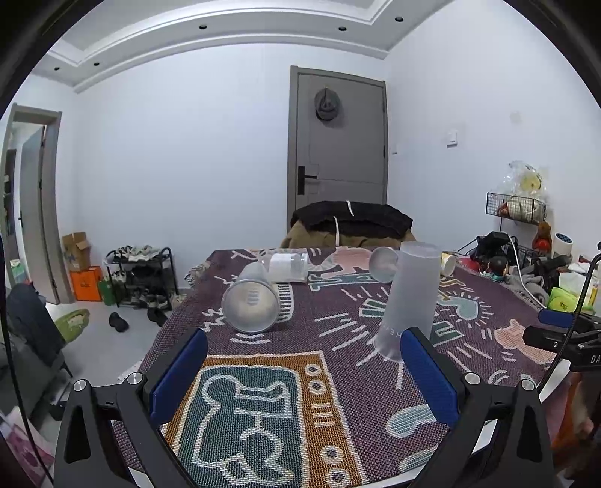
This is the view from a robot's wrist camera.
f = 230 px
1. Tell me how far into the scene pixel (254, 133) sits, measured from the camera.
163.9 centimetres
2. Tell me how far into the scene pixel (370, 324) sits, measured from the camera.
36.7 centimetres
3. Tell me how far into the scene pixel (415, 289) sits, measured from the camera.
25.3 centimetres
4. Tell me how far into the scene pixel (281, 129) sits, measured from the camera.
166.5 centimetres
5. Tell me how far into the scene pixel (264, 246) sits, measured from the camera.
194.2 centimetres
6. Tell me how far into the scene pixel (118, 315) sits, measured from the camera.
138.3 centimetres
